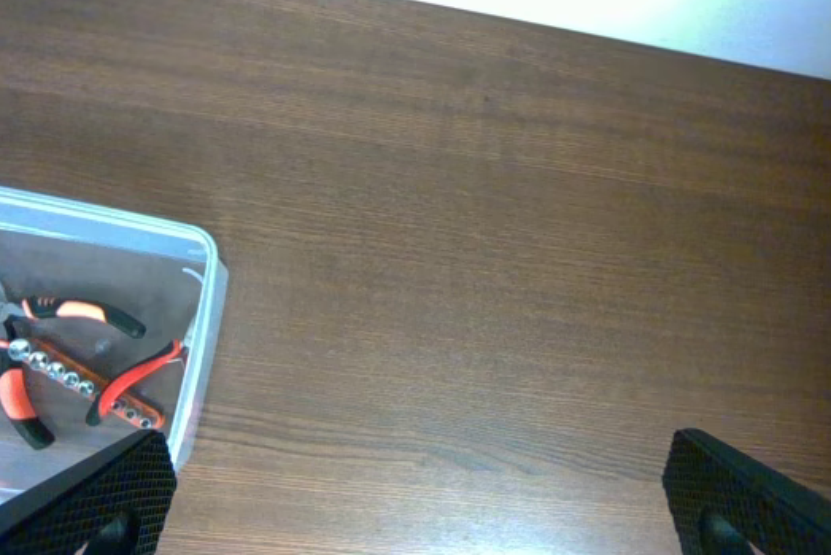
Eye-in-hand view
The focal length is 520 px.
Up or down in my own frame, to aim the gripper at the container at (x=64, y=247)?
down

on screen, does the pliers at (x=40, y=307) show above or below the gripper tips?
above

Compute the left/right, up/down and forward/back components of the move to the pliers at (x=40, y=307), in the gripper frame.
left 28.6 cm, down 12.0 cm, forward 26.9 cm

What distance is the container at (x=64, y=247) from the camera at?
~41.6 cm

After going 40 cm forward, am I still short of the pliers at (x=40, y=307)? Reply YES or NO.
NO

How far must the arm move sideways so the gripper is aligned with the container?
left 28.4 cm

